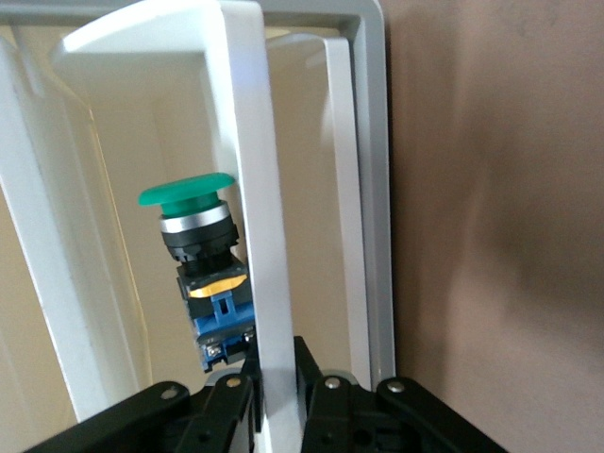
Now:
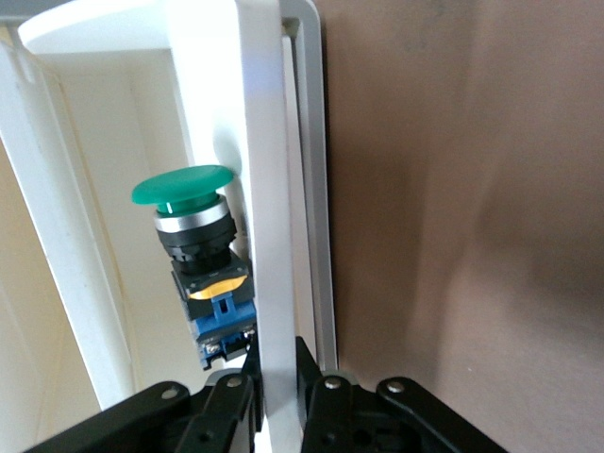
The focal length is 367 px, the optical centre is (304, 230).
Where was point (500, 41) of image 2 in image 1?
out of view
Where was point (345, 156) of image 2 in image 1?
[414, 170]
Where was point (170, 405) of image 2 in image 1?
on the gripper
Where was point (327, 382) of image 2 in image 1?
on the gripper
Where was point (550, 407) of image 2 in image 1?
out of view
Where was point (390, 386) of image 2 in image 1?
on the gripper
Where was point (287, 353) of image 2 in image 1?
moved
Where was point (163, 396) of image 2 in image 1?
on the gripper
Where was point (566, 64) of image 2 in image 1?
out of view
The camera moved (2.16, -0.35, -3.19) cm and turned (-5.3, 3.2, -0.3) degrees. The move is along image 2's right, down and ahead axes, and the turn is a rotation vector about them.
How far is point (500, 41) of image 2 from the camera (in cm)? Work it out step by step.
Same point in image 1: out of view, so can't triangulate
Depth ≈ 12.0 cm
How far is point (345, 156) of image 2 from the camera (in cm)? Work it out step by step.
Same point in image 1: (414, 170)
Lens distortion: small
Corrected for the turn = (414, 170) rotated by (5.3, -3.2, 0.3) degrees = (394, 136)
Disparity in x = 394 − 345 = 49 px
Pixels from centre = 394 − 304 = 90 px
Depth = (focal length × move right − pixels from centre × move ahead) ÷ disparity = (367 × 2.16 − 90 × (-3.19)) ÷ 49 = (792.72 − (-287.1)) ÷ 49 = 1079.82 ÷ 49 = 22.0 cm
